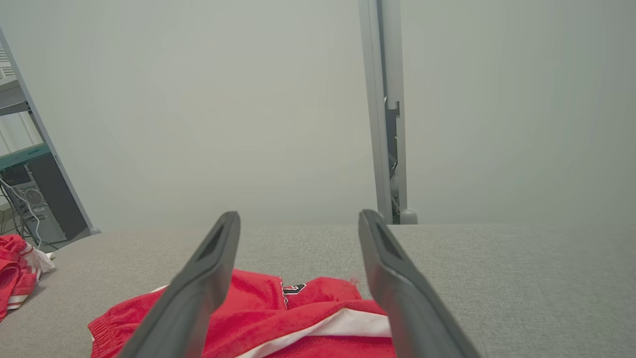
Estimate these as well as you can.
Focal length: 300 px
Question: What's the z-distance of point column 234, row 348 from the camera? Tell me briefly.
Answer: Estimated at 21.4 cm.

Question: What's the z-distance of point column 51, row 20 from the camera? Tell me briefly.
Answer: Estimated at 68.2 cm.

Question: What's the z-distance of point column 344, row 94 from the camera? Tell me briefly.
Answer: Estimated at 65.0 cm.

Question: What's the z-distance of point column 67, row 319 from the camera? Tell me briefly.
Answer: Estimated at 33.2 cm.

